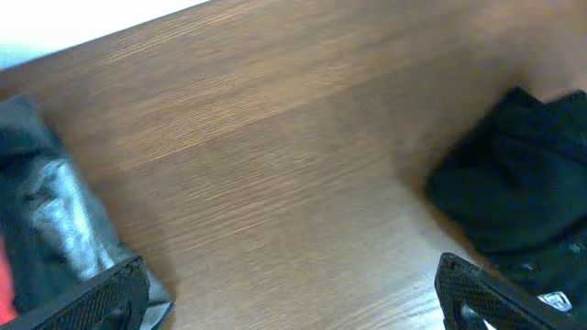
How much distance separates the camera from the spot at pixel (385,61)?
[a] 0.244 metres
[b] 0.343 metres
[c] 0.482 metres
[b] 0.343 metres
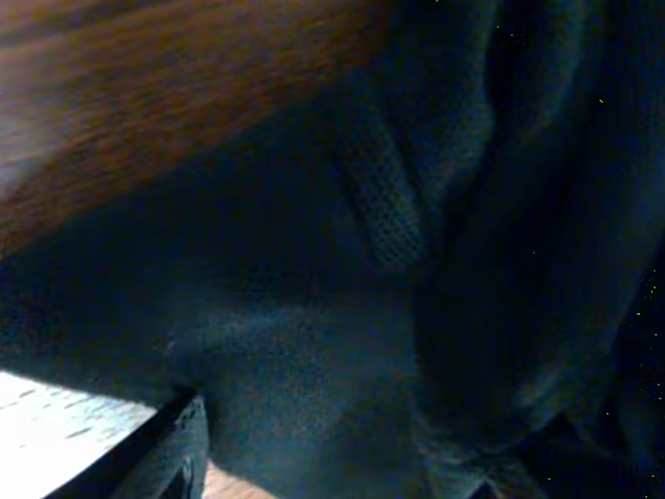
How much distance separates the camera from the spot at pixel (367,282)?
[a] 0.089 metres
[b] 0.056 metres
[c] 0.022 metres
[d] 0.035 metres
[a] 0.089 metres
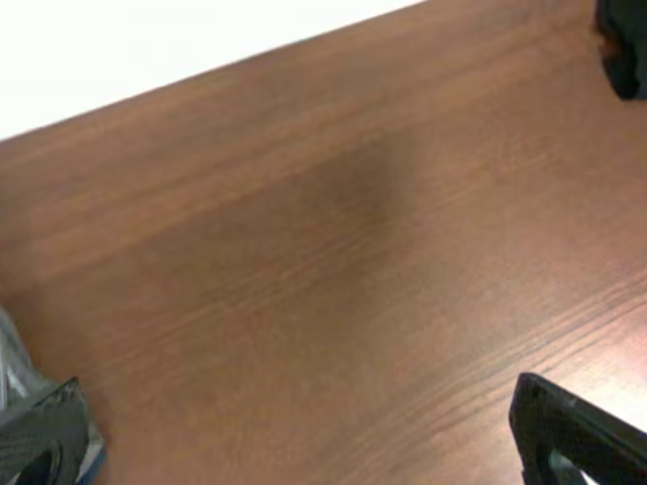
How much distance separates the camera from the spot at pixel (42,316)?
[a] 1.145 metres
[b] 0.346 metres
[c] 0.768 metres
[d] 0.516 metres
[b] 0.346 metres
